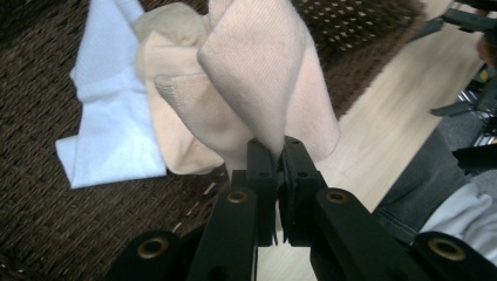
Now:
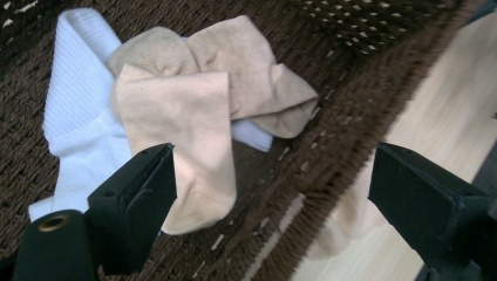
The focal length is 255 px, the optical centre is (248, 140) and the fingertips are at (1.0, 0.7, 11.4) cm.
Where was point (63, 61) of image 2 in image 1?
[98, 20]
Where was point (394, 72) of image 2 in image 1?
[361, 66]
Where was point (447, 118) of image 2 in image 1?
[398, 111]
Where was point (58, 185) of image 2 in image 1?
[82, 127]
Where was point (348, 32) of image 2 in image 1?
[332, 30]
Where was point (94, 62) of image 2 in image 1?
[123, 25]
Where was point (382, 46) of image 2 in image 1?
[356, 45]
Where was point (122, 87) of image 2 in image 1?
[149, 49]
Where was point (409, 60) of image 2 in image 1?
[373, 58]
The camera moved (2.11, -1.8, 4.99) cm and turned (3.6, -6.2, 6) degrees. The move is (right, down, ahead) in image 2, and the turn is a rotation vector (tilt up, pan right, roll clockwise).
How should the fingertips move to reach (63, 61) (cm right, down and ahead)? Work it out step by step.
Same point in image 1: (98, 20)
Lens distortion: small
Corrected for the turn = (98, 20) rotated by (-3.6, 6.2, -6) degrees = (126, 59)
Shift in x = 126 − 63 = 63 px
Pixels from centre = 126 − 248 = -122 px
Depth = (focal length × move right − pixels from centre × move ahead) / shift = (255 × 2.11 − (-122) × 4.99) / 63 = (538.05 − (-608.78)) / 63 = 1146.83 / 63 = 18.2 cm
Right of the camera ≈ -13.3 cm
Down from the camera ≈ -5.8 cm
From the fingertips = (right, down, depth) − fingertips = (-13.3, -5.8, 18.2) − (1.0, 0.7, 11.4) = (-14.3, -6.5, 6.8) cm
Would closing now pinch that exact spot? no
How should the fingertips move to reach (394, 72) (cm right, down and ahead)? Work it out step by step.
Same point in image 1: (361, 66)
Lens distortion: small
Corrected for the turn = (361, 66) rotated by (-3.6, 6.2, -6) degrees = (385, 66)
Shift in x = 385 − 394 = -9 px, too small to triangulate
Depth ≈ 16.1 cm
Right of the camera = (x − centre x) × depth / focal length = (394 − 248) × 16.1 / 255 = 9.2 cm
Down from the camera = (y − centre y) × depth / focal length = (72 − 140) × 16.1 / 255 = -4.3 cm
From the fingertips = (right, down, depth) − fingertips = (9.2, -4.3, 16.1) − (1.0, 0.7, 11.4) = (8.2, -5.0, 4.7) cm
Would closing now pinch that exact spot? no
